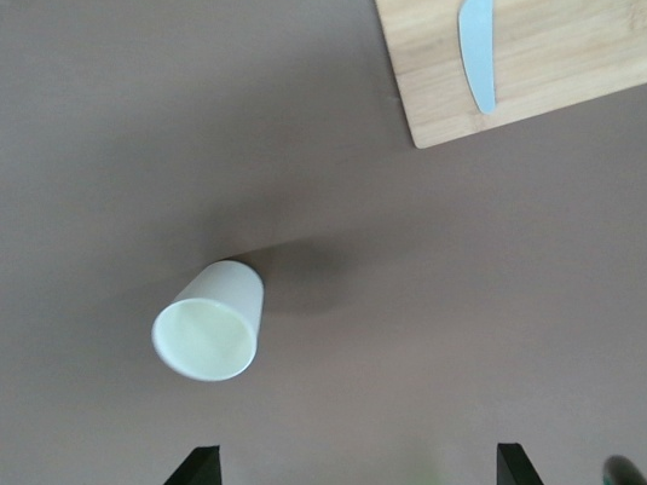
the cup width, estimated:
0.100 m
